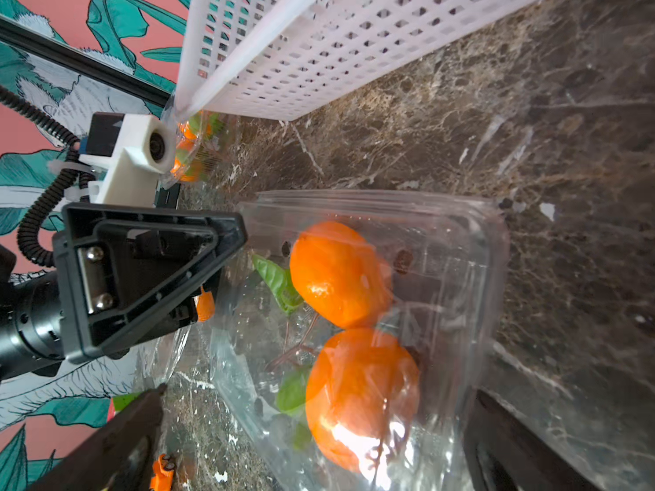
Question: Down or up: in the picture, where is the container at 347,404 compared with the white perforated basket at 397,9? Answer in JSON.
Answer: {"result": "down"}

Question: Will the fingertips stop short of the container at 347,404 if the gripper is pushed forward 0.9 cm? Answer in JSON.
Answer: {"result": true}

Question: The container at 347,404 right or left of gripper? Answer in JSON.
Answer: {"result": "right"}

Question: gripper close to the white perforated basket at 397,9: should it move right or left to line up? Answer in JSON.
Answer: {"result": "right"}

